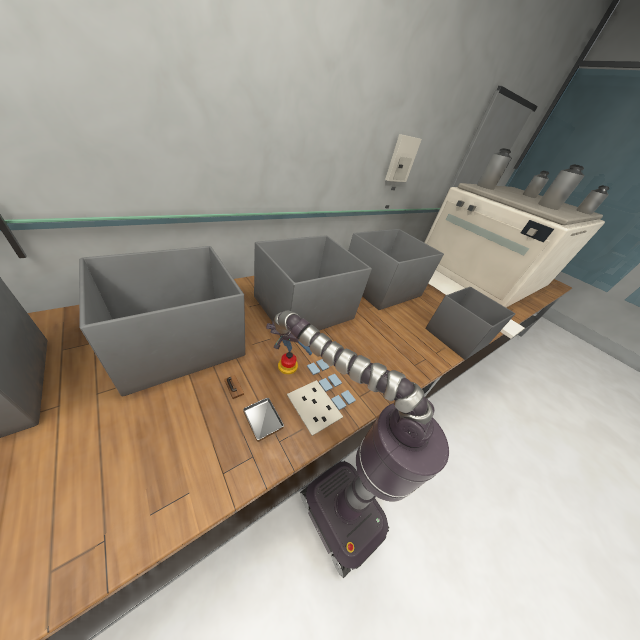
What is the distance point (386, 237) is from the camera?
2.43 meters

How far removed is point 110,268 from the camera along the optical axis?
4.258ft

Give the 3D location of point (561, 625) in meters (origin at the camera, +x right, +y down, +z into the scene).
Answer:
(1.518, 1.921, 1.556)

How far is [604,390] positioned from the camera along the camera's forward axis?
10.970ft

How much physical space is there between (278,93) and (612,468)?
4.52m

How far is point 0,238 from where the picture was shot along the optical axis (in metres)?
1.47

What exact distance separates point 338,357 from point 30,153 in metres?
1.97

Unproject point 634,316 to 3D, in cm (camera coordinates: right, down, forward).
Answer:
(473.0, -5.3, 372.0)

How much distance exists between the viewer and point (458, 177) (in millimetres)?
3454

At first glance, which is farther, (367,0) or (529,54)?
(529,54)

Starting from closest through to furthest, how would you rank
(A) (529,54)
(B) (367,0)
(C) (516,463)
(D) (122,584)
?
(D) (122,584) < (B) (367,0) < (C) (516,463) < (A) (529,54)

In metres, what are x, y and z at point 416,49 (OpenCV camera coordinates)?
(0.831, -2.330, 2.131)

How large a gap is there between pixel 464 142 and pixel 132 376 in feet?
13.96

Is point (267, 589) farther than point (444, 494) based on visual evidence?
No

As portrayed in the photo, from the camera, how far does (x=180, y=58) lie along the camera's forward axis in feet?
4.67

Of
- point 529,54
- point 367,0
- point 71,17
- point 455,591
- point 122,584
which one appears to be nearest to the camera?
point 122,584

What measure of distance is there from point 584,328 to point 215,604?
5.97m

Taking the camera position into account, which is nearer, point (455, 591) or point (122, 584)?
point (122, 584)

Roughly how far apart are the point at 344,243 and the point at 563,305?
4211 millimetres

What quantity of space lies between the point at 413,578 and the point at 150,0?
3.61 m

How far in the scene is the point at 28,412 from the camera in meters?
1.00

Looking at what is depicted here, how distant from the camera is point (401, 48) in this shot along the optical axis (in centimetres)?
205.8

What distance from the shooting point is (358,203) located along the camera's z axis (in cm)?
282.8
